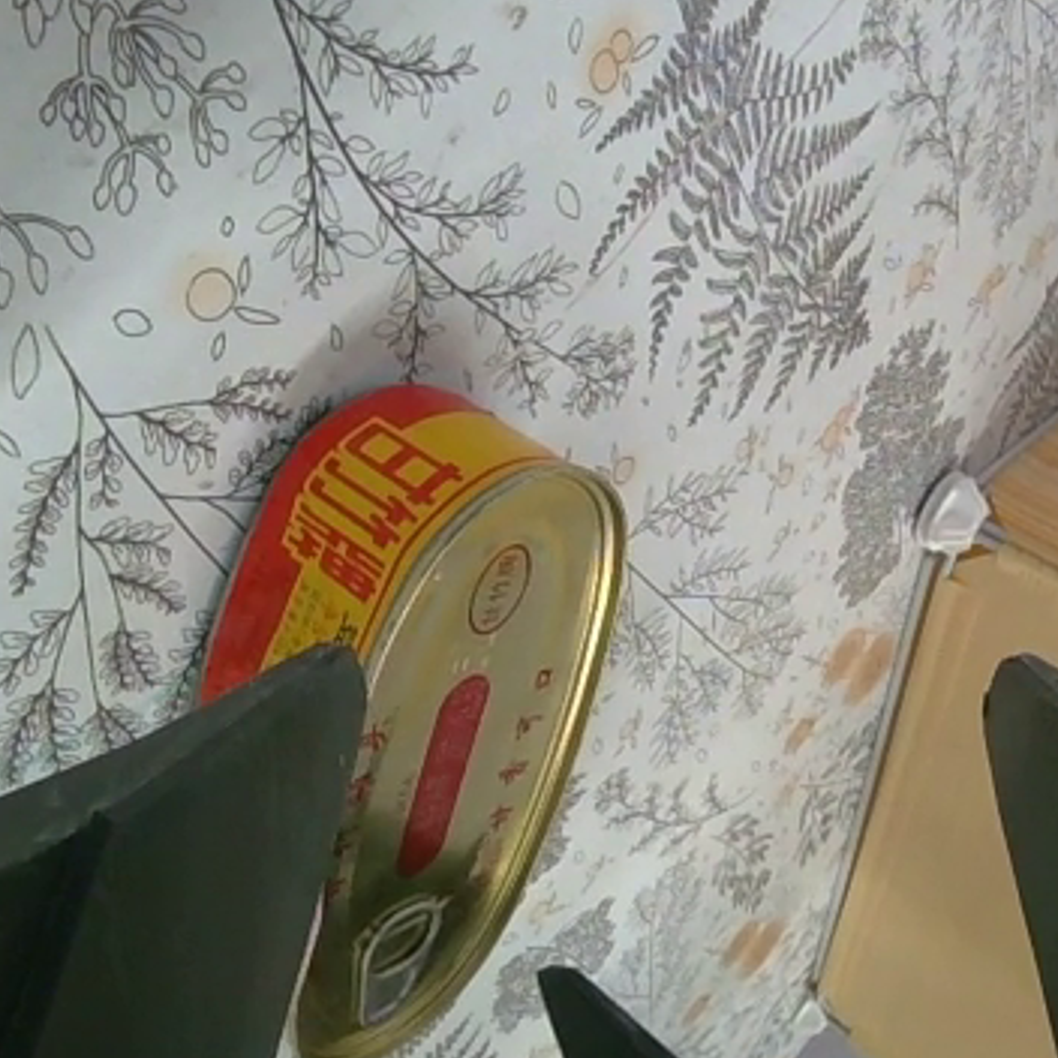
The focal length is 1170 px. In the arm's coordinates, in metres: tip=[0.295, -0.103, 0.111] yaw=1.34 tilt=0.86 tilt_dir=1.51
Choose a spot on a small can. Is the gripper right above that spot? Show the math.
Small can: at (425, 542)
Going straight down, the gripper lands at: (213, 371)
Error right in the picture ~ 0.008 m
Error up in the picture ~ -0.021 m
Picture right, in the arm's axes = (cos(yaw), sin(yaw)) = (cos(1.34), sin(1.34)) = (0.229, 0.973)
Picture up, in the arm's axes = (-sin(yaw), cos(yaw)) = (-0.973, 0.229)
Move = error right * picture right + error up * picture up = 0.008 * (0.229, 0.973) + (-0.021) * (-0.973, 0.229) = (0.022, 0.003) m
Target = tip + move = (0.295, -0.103) + (0.022, 0.003) = (0.317, -0.100) m
Length of the move = sqrt(0.022**2 + 0.003**2) = 0.022 m
Lined up (within 0.02 m)? 0.022 >= 0.02, so no
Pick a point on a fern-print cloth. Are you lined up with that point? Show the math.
Fern-print cloth: at (758, 139)
Going straight down, the gripper lands at: (213, 371)
Error right in the picture ~ 0.148 m
Error up in the picture ~ -0.009 m (measured in the arm's xy plane; from this camera angle, the point appears above the landing spot)
Picture right, in the arm's axes = (cos(yaw), sin(yaw)) = (cos(1.34), sin(1.34)) = (0.229, 0.973)
Picture up, in the arm's axes = (-sin(yaw), cos(yaw)) = (-0.973, 0.229)
Move = error right * picture right + error up * picture up = 0.148 * (0.229, 0.973) + (-0.009) * (-0.973, 0.229) = (0.043, 0.142) m
Target = tip + move = (0.295, -0.103) + (0.043, 0.142) = (0.338, 0.039) m
Length of the move = sqrt(0.043**2 + 0.142**2) = 0.148 m
Lined up (within 0.02 m)? 0.148 >= 0.02, so no
